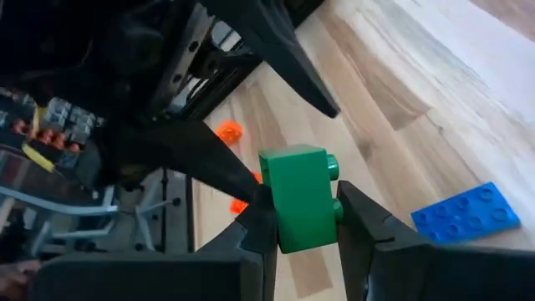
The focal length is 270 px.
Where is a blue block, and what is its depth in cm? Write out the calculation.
Location: (474, 214)
Endpoints: (456, 196), (473, 238)
Span in pixels = sqrt((473 - 456)^2 + (238 - 196)^2) = 45 px
Actual span: about 3.2 cm
Depth = focal length * actual span / span in pixels = 270 * 3.2 / 45 = 19.2 cm
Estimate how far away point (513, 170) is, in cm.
21.1
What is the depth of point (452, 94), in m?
0.261
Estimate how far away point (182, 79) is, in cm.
15.0
